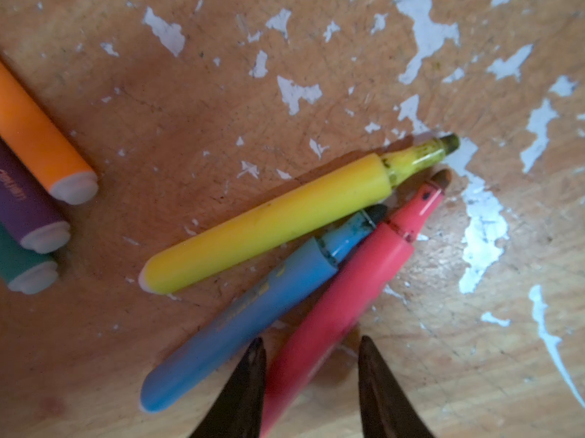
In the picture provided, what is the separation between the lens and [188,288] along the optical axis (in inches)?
4.35

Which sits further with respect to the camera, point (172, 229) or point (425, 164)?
point (172, 229)

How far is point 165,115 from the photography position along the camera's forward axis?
10.1cm

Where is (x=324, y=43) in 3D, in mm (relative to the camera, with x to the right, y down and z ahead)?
(12, -59, 87)

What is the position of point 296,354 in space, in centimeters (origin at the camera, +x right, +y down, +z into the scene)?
(0.2, 4.6, 9.1)

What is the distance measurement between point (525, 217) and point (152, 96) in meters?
0.147

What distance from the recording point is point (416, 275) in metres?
0.093

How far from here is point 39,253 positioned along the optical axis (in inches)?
4.37

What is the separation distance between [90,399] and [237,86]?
6.05 inches

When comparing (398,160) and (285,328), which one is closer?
(398,160)

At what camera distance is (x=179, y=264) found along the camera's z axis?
0.315 feet

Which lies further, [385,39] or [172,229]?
[172,229]

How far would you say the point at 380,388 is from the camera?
0.224ft

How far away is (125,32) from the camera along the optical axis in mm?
98

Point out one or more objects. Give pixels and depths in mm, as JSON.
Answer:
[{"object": "pink pen", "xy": [360, 273], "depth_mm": 84}]

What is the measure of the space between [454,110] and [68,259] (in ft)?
0.561

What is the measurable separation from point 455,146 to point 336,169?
40mm

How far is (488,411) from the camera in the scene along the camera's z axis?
9.5cm
